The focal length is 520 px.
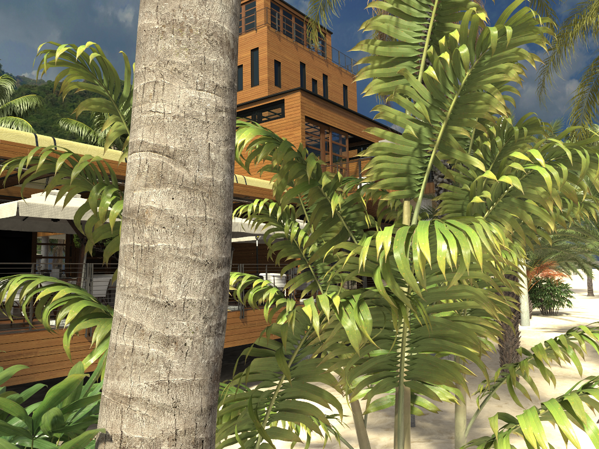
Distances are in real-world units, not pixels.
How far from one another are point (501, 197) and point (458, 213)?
7.20 feet

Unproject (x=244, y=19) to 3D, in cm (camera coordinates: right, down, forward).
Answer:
(-327, -1169, 3099)

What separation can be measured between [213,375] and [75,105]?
40701 millimetres

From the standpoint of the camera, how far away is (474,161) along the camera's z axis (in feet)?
11.7

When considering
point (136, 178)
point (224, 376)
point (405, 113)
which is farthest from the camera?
point (224, 376)

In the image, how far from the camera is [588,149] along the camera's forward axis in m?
3.32

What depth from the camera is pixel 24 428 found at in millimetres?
2259

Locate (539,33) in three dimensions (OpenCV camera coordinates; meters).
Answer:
(1.43, -1.08, 3.09)

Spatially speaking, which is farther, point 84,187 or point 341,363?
point 84,187

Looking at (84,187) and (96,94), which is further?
(96,94)

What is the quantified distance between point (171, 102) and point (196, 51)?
210 mm

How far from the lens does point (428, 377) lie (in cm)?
307

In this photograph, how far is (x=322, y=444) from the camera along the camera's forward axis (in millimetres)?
7656

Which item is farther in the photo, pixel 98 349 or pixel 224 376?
pixel 224 376

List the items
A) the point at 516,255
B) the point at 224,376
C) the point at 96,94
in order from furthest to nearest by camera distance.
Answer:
the point at 96,94
the point at 224,376
the point at 516,255

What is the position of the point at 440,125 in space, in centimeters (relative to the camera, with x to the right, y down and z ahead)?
(92, -58, 339)

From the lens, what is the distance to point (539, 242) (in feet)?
19.1

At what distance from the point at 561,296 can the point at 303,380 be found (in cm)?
3006

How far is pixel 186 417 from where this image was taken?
5.64 ft

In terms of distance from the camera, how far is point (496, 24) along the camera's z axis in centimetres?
319

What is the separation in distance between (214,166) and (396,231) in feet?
2.71

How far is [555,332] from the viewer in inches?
806

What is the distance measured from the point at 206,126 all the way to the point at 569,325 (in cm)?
2516
